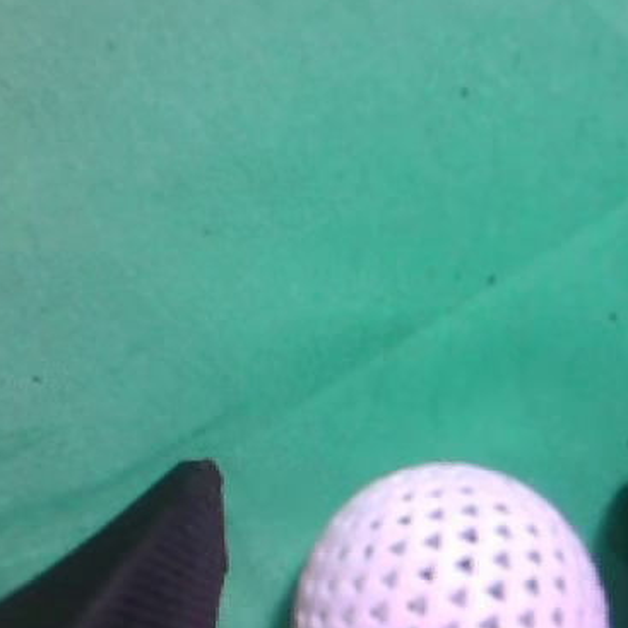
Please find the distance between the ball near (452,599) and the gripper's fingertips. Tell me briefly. Right now, the ball near (452,599) is 0.031m from the gripper tips.
